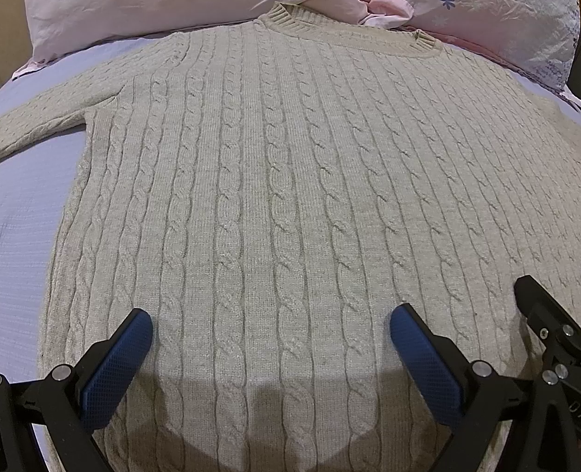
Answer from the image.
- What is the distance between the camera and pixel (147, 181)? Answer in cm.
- ~13.1 cm
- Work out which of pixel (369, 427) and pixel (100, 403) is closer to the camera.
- pixel (100, 403)
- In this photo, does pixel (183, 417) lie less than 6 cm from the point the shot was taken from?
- no
